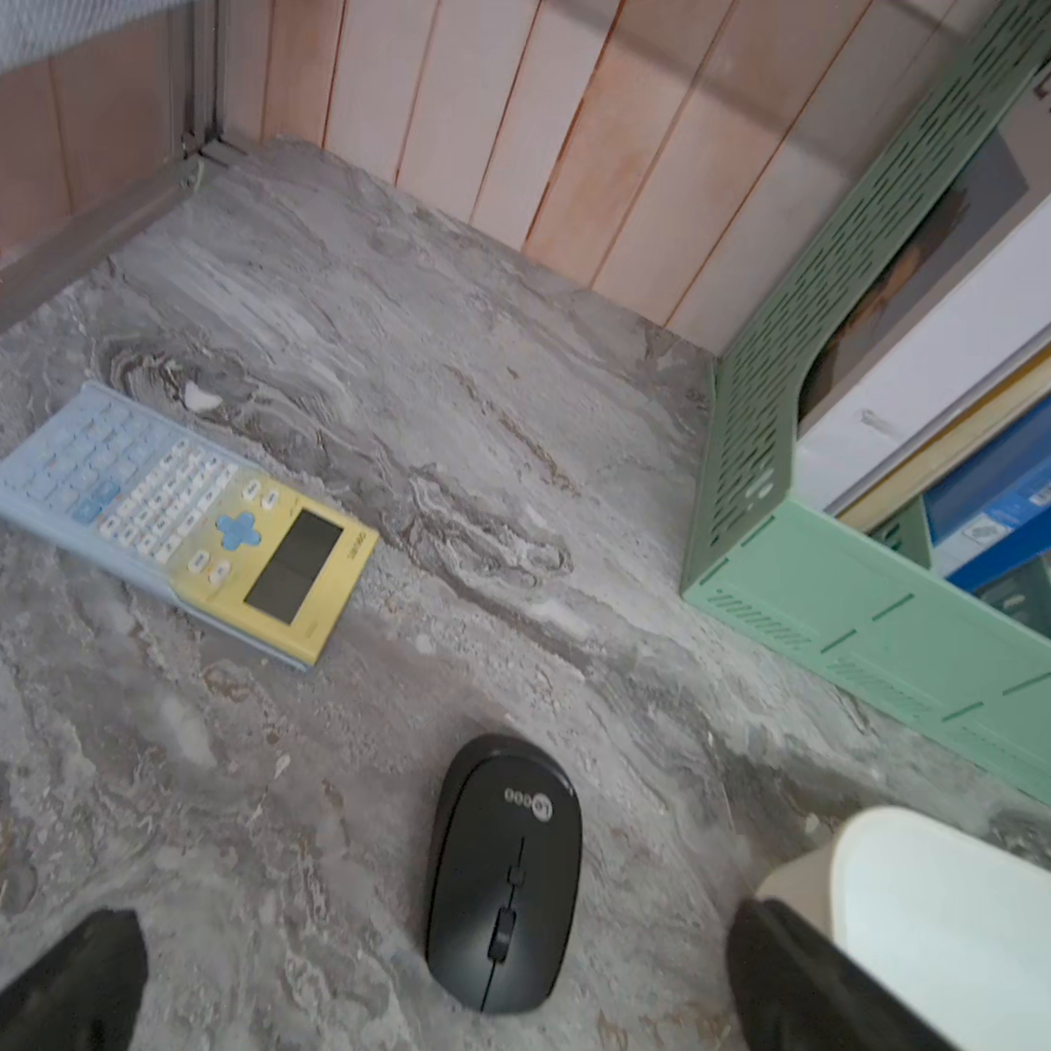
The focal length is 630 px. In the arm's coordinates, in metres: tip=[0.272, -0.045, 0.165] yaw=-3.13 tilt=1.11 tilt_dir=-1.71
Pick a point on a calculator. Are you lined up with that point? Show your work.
Calculator: pixel (178, 522)
Where the gripper would land if lowered straight down: (303, 996)
Error right in the picture ≈ -0.078 m
Error up in the picture ≈ 0.166 m
Picture right, in the arm's axes = (cos(yaw), sin(yaw)) = (cos(-3.13), sin(-3.13)) = (-1.000, -0.012)
Picture up, in the arm's axes = (-sin(yaw), cos(yaw)) = (0.012, -1.000)
Move = error right × picture right + error up × picture up = -0.078 × (-1.000, -0.012) + 0.166 × (0.012, -1.000) = (0.080, -0.165) m
New position = tip + move = (0.272, -0.045) + (0.080, -0.165) = (0.352, -0.210) m
Length of the move = √(0.080² + (-0.165)²) = 0.183 m
Lined up (within 0.02 m)? 0.183 ≥ 0.02, so no
